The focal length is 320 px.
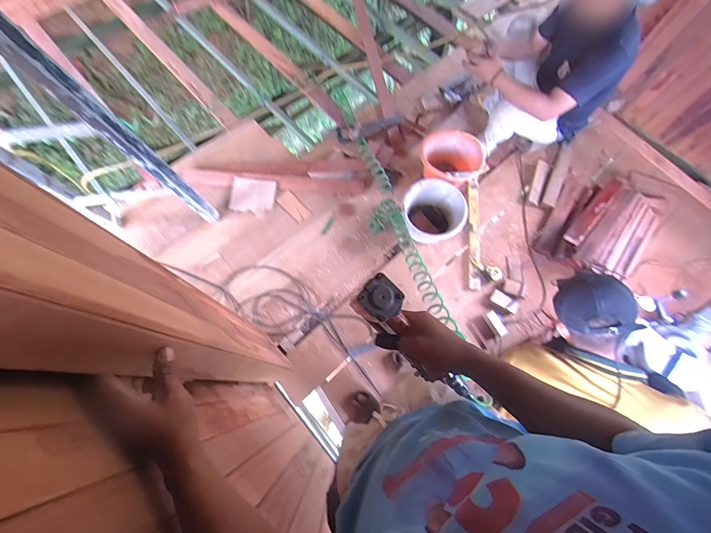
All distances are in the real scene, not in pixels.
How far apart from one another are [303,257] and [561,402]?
1237 mm

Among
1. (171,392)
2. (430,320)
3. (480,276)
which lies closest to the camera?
(171,392)

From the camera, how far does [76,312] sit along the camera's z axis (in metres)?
0.265

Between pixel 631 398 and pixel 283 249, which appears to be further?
pixel 283 249

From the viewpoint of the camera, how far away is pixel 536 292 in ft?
4.703

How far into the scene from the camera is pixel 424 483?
1.084 ft

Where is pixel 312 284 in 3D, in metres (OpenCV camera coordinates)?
(-0.197, 0.080, 1.477)

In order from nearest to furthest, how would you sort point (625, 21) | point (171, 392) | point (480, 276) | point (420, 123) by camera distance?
1. point (171, 392)
2. point (625, 21)
3. point (480, 276)
4. point (420, 123)

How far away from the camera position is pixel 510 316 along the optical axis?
1414 mm

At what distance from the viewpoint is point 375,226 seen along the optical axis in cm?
152.4

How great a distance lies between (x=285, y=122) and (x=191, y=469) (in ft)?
5.941

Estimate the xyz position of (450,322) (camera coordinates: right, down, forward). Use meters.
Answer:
(0.245, 0.144, 0.837)

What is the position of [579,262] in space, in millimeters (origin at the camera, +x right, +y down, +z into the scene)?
(955, -15, 1386)

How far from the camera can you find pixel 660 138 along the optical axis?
1.419 meters

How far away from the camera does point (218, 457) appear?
54.4 centimetres

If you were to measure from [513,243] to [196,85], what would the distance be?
73.24 inches

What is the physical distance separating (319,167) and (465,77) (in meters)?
0.867

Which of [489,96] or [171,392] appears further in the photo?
[489,96]

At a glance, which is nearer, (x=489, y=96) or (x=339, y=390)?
(x=339, y=390)

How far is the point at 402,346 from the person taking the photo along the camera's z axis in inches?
19.00

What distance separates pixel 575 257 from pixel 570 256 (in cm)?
3.1

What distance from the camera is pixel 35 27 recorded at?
1.842 m

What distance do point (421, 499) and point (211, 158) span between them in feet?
5.799
